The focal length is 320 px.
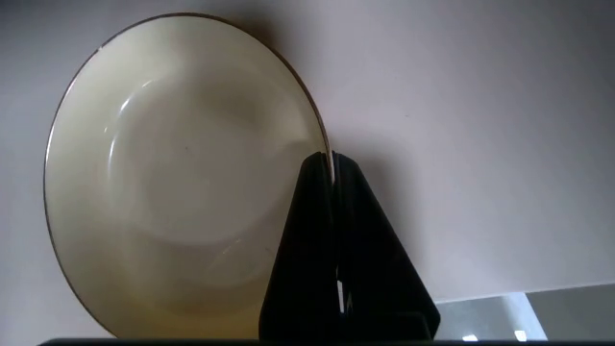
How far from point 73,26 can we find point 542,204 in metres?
0.312

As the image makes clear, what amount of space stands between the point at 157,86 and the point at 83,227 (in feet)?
0.283

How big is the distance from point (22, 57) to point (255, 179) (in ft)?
0.694

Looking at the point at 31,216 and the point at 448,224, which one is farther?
the point at 31,216

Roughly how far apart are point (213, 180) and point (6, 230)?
17.0cm

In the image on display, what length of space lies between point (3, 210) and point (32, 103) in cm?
7.9

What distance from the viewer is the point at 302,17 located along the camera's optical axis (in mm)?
183

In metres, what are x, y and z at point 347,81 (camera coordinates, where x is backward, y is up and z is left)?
(-0.172, 0.050, -0.022)

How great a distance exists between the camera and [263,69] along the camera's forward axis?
155 mm

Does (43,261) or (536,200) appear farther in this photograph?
(43,261)

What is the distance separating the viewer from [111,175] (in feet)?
0.583

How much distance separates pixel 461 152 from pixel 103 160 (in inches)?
7.58

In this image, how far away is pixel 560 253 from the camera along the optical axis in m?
0.138

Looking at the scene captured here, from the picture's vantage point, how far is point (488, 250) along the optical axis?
145 mm

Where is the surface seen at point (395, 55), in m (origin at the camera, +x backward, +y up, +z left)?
(-0.167, 0.062, -0.048)

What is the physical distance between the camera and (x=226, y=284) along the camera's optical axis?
0.166m

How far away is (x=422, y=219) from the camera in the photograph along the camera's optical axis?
0.154m

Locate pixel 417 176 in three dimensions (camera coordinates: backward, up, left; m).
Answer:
(-0.157, -0.003, -0.056)

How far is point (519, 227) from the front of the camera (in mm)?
142

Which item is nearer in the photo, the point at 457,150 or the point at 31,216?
the point at 457,150

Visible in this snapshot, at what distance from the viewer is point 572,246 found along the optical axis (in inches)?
5.39
